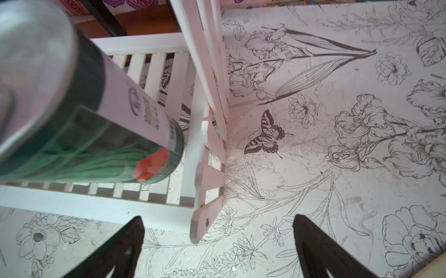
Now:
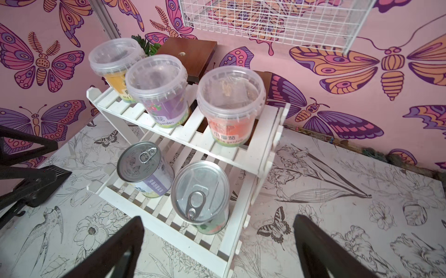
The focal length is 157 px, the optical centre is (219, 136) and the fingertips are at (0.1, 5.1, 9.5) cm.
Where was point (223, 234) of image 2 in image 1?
[182, 170]
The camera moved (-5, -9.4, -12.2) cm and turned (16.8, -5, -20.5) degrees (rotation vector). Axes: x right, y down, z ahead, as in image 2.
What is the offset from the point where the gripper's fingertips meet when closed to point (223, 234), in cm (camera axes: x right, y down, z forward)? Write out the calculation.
In image 1: (182, 170)
Lens distortion: small
With the camera's turn undone = (182, 170) rotated by (-16.8, 5, 20.5) degrees = (174, 206)
Disparity in x = 174 - 223 = -49 px
Pixels from centre = 174 - 219 = -45 px
Depth = (focal length * move right - pixels from centre * move ahead) / disparity = (157 * (-5) - (-45) * (-12.2)) / (-49) = (-785 - 549) / (-49) = -1334 / (-49) = 27.2 cm
Right of the camera ~ 0.8 cm
Down from the camera ~ 15.9 cm
Offset = (right, down, depth) - fingertips = (0.8, 15.9, 27.2) - (0.1, 5.1, 9.5) = (0.7, 10.8, 17.7) cm
Between the fingers? no
